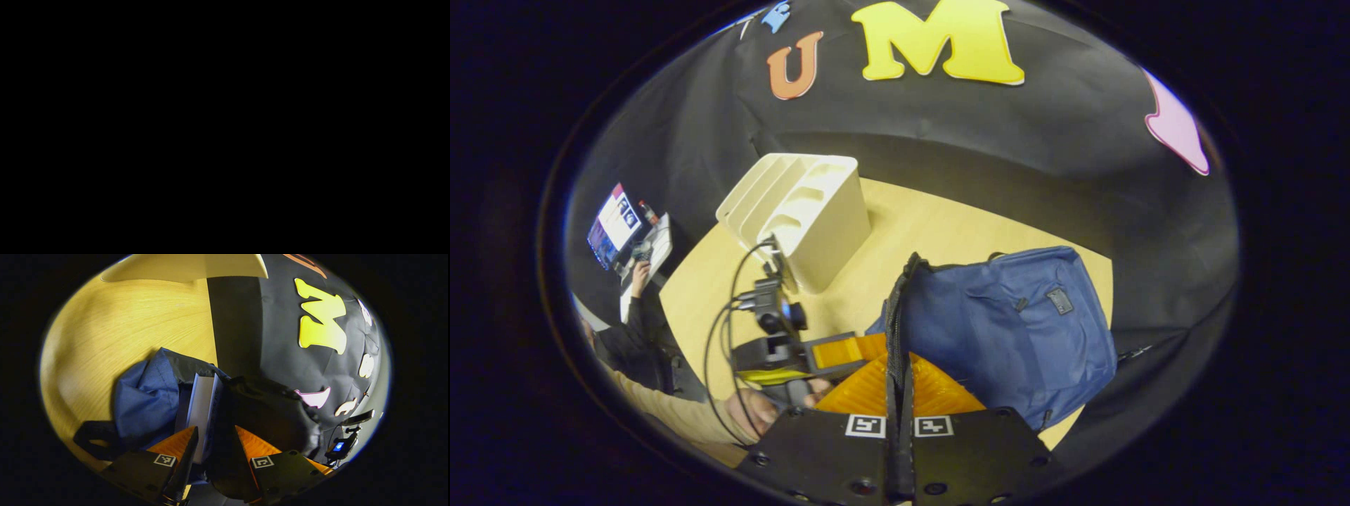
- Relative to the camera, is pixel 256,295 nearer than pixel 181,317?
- no
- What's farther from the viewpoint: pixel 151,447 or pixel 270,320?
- It's pixel 270,320.
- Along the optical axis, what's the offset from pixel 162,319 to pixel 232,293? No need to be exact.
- Roughly 5 inches.
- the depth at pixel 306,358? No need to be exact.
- Depth: 16 inches.
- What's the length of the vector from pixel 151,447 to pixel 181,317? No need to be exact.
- Best guess: 10 inches.
